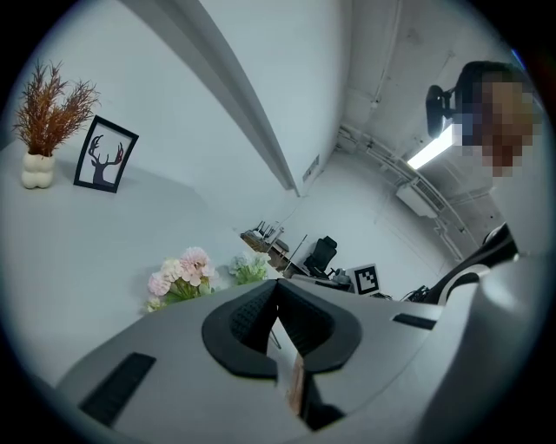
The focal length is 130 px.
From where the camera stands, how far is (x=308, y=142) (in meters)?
1.58

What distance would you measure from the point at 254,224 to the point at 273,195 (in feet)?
1.96

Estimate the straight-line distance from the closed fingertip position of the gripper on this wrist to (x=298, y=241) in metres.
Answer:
2.87

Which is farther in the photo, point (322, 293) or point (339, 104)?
point (339, 104)

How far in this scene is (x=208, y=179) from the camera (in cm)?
95.6

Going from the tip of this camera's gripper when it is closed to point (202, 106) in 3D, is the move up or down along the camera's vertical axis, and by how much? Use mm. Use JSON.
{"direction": "up", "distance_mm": 697}

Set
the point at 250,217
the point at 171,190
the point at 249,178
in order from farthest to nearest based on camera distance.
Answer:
the point at 250,217
the point at 249,178
the point at 171,190

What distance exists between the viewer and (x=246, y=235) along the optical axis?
207.4 centimetres

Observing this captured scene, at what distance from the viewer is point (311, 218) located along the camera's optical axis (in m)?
2.91

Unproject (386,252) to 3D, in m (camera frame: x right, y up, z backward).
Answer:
(2.498, -0.772, -2.416)

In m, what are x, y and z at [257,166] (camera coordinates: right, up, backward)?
(-0.202, 0.569, -1.363)

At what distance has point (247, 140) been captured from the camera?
1.01 meters

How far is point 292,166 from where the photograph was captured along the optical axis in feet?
5.47

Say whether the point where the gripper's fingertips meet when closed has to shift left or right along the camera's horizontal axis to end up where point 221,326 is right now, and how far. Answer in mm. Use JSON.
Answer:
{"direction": "left", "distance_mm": 33}

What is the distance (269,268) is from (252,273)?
26.0cm

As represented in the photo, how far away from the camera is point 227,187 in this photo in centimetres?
118.5

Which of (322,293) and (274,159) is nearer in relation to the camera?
(322,293)

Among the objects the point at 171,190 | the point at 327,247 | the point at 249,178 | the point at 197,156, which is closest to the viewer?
the point at 171,190

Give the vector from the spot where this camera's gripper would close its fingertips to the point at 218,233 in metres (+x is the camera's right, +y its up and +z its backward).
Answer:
(-0.271, -0.014, -0.459)

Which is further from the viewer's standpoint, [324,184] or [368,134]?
[324,184]

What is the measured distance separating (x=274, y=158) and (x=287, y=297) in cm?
159.4

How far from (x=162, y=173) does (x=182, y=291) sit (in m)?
0.77

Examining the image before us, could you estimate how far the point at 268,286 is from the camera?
0.09 metres

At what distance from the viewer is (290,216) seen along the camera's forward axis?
3.01 m

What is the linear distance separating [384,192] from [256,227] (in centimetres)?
305.7

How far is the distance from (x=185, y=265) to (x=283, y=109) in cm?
117.1

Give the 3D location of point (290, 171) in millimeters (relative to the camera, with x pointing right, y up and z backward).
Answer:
(194, 644, -1698)
